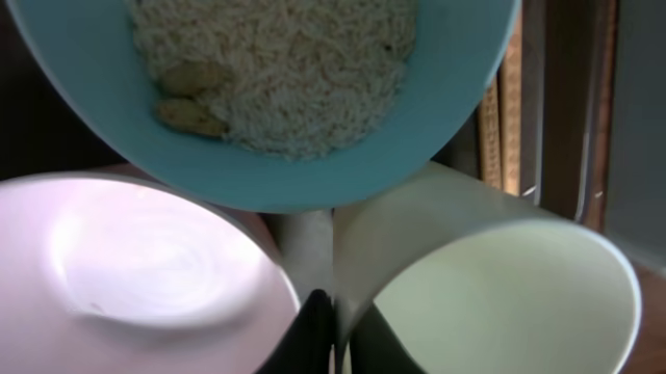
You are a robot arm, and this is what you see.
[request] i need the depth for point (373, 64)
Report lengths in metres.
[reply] 0.116 metres
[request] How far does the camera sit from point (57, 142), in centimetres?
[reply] 12.6 centimetres
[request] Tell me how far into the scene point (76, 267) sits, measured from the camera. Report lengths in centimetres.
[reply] 14.1 centimetres
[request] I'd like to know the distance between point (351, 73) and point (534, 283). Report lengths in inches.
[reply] 3.7 inches
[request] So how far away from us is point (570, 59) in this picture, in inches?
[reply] 5.4 inches
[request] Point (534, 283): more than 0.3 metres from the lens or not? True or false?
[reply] False
